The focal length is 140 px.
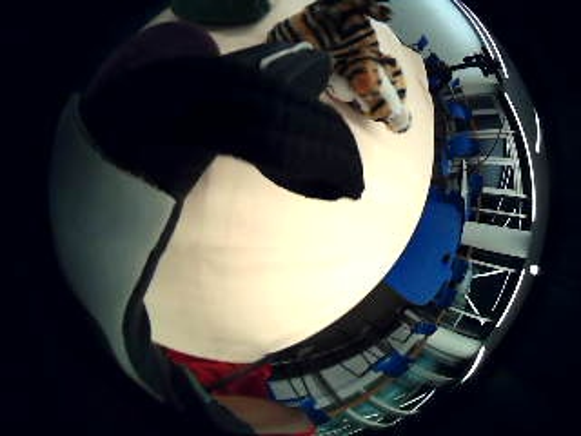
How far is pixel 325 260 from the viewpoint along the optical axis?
151 millimetres

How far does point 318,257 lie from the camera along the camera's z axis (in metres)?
0.146

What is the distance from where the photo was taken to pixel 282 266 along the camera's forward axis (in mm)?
130
